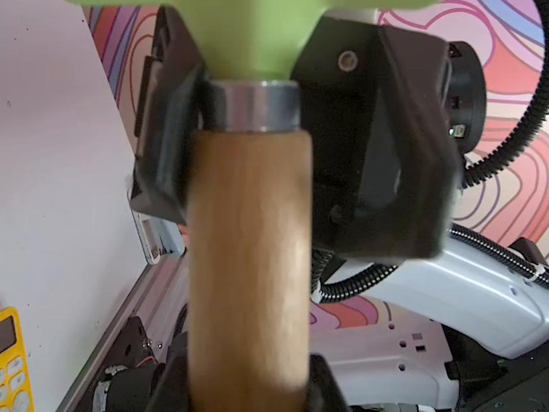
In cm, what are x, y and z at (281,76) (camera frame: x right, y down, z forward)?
(0.1, -2.1, 7.3)

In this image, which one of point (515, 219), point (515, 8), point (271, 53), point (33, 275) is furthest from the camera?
point (515, 219)

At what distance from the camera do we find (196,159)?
73 mm

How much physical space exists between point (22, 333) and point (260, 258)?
37.7cm

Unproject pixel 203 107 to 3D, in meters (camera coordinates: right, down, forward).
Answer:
(-0.012, -0.016, 0.072)

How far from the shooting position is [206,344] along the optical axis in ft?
0.254

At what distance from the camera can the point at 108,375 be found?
1.507ft

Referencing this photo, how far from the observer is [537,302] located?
1.225 ft

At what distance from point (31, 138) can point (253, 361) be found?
422 mm

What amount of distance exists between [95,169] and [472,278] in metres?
0.410

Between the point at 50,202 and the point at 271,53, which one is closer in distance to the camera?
the point at 271,53

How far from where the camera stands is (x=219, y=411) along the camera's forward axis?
7.8cm

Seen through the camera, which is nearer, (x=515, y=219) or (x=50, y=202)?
(x=50, y=202)

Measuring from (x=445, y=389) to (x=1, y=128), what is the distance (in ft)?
1.455

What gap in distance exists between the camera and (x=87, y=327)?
460mm

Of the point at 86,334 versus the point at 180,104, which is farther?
the point at 86,334

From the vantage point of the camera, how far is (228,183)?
70 millimetres

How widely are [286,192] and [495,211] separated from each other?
0.680 meters

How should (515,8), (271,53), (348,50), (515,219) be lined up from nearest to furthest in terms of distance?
(271,53) < (348,50) < (515,8) < (515,219)

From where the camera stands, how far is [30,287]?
0.390 meters

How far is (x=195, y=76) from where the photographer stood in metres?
0.070

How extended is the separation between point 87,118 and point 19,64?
0.370ft

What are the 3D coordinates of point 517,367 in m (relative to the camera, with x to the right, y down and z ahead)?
(0.189, 0.114, 0.385)
